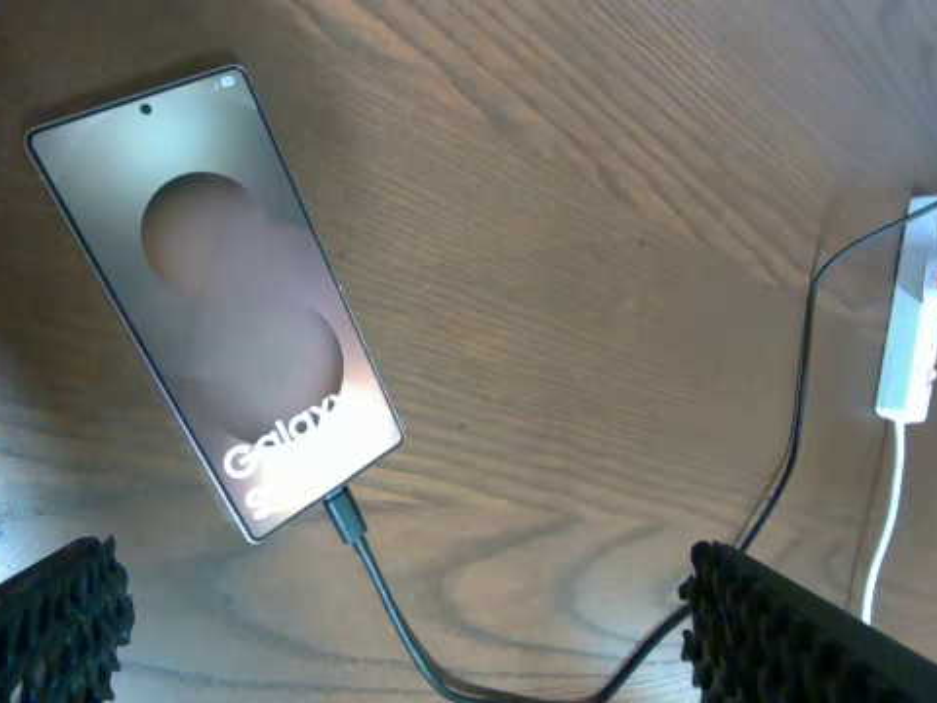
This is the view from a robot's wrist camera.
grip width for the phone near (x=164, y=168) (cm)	7.6
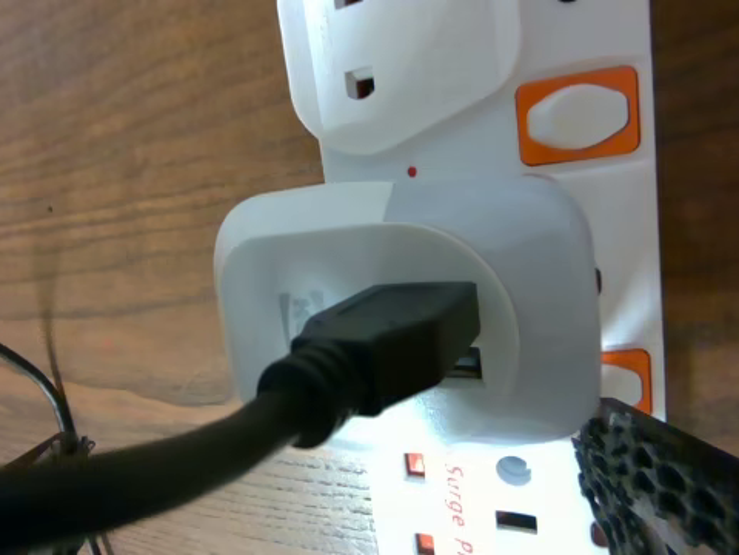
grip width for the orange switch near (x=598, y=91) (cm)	2.1
